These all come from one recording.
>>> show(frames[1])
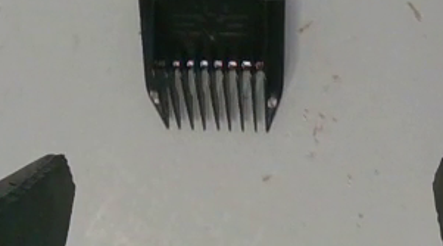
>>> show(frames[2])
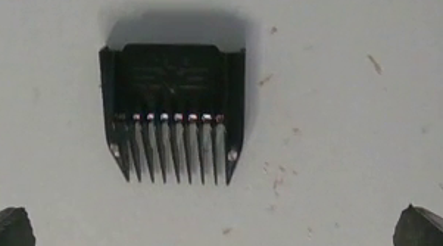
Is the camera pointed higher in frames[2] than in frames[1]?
Yes.
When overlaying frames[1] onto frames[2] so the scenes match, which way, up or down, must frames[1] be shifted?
Down.
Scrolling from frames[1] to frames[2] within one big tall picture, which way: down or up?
Up.
